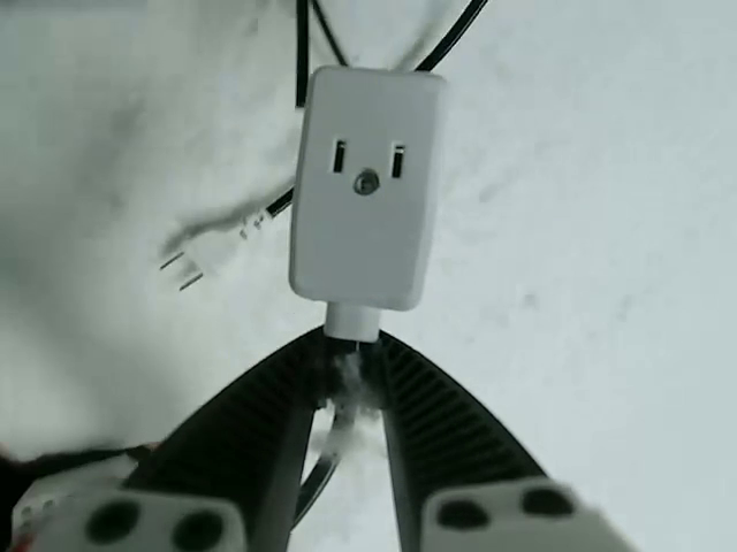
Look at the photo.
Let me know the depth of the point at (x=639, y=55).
About 23.4 cm.
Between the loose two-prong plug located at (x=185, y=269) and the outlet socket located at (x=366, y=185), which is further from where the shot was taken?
The loose two-prong plug.
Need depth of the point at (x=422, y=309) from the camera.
About 25.7 cm.
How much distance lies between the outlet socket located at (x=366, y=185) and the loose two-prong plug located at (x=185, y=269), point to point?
About 15.2 cm.
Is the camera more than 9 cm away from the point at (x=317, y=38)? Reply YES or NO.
YES.
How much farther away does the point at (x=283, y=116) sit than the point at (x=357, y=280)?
About 11.4 cm.
